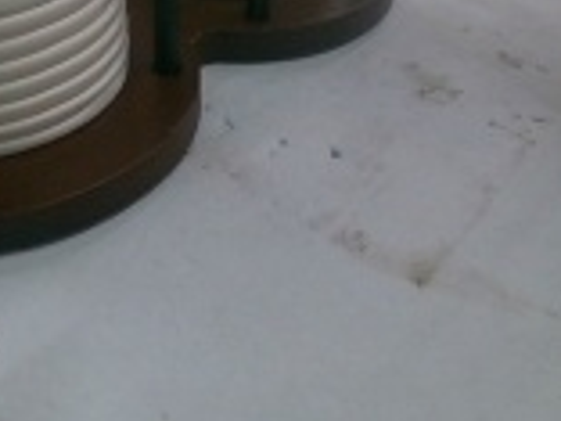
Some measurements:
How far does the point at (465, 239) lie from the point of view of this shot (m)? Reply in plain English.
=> The point at (465, 239) sits 0.180 m from the camera.
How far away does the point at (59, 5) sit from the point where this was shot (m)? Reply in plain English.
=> The depth of the point at (59, 5) is 0.164 m.
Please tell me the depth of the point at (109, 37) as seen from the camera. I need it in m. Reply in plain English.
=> The z-distance from the camera to the point at (109, 37) is 0.185 m.
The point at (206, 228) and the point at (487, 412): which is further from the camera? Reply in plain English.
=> For the point at (206, 228) versus the point at (487, 412), the deeper object is the point at (206, 228).
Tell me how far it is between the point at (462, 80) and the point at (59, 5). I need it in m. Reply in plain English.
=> The actual distance between the point at (462, 80) and the point at (59, 5) is close to 0.120 m.
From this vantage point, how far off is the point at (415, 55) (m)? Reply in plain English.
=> The camera sees the point at (415, 55) at a depth of 0.238 m.
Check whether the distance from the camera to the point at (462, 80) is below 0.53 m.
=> yep
